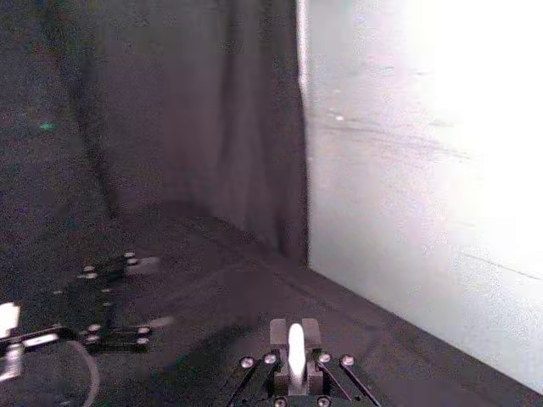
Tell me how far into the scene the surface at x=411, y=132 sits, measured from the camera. 66.3 cm
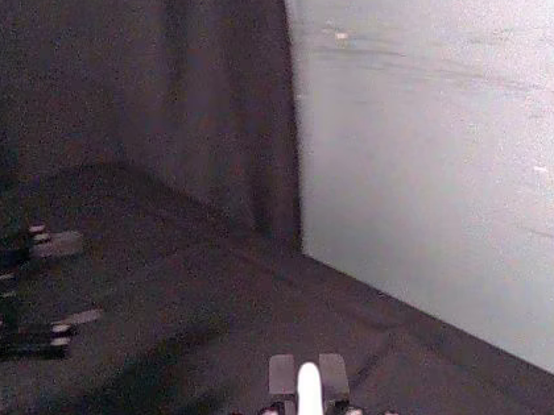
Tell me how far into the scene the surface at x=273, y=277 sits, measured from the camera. 55.7 cm
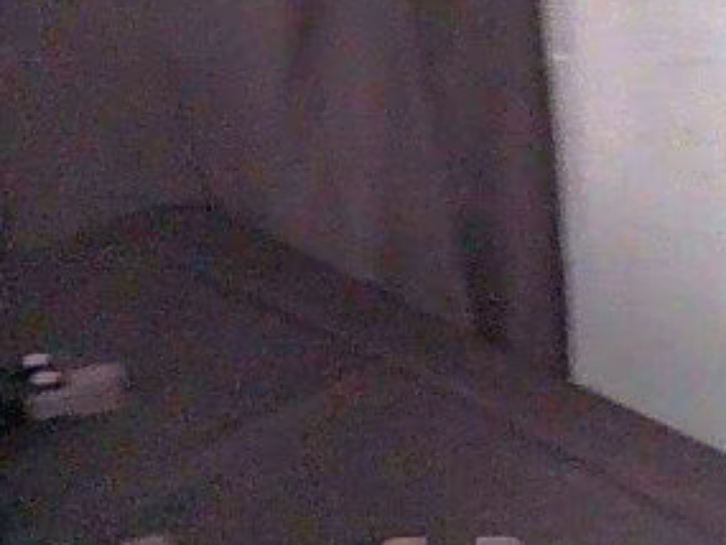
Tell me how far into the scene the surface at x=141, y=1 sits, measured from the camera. 78.1 cm
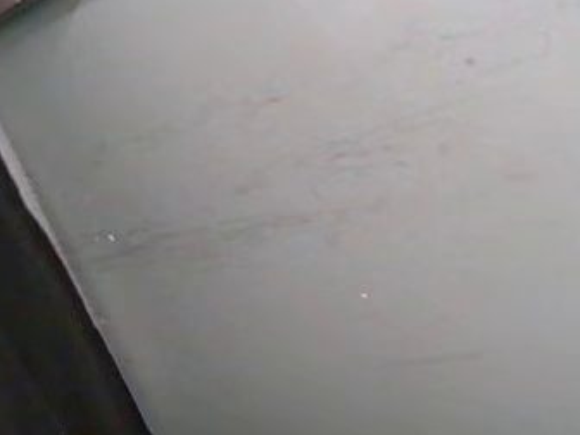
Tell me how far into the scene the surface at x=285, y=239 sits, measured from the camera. 79.2 cm
